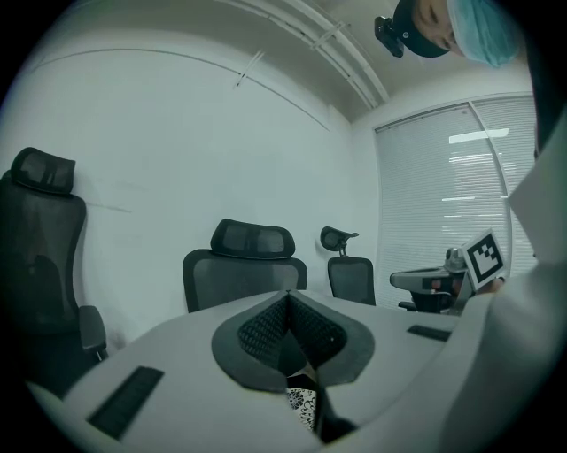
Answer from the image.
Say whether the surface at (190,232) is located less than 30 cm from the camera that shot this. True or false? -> False.
